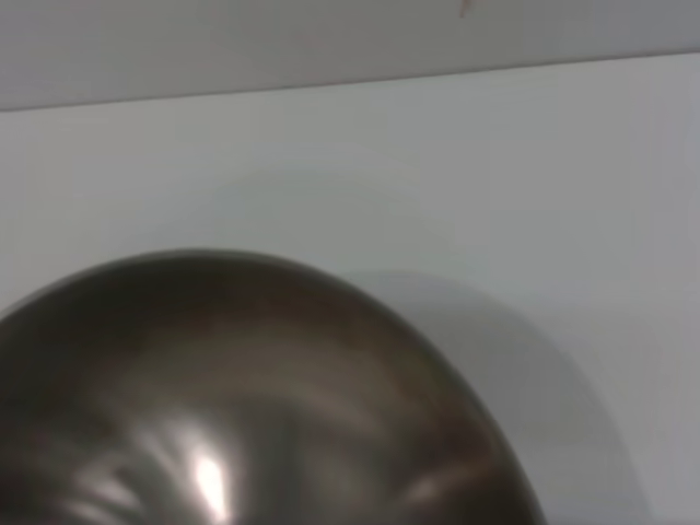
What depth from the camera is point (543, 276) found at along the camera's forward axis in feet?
0.944

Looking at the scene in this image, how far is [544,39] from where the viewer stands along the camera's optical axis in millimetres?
317

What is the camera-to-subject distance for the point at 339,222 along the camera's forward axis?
0.327 metres

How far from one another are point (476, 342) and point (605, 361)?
5.1 centimetres

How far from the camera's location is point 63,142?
40.3 cm

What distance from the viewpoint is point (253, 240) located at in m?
0.335

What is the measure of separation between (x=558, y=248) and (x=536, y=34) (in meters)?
0.104

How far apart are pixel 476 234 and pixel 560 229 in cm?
3.7

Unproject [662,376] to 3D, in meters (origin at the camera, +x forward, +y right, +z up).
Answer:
(0.257, 0.117, -0.043)

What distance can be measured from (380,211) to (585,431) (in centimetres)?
13.6

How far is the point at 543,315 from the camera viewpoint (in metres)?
0.280

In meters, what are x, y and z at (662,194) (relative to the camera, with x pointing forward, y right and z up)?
(0.290, 0.132, 0.030)

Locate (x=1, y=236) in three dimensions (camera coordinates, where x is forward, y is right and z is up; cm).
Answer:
(38.2, -20.3, 1.6)

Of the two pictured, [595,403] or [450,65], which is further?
[450,65]

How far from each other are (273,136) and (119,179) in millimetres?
93

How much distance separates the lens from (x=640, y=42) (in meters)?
0.312

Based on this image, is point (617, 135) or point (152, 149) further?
point (152, 149)

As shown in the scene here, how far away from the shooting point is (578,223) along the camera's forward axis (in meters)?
0.294

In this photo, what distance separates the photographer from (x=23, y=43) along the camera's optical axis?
1.185 ft

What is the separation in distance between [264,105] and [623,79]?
0.188 metres

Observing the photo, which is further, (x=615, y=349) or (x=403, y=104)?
(x=403, y=104)
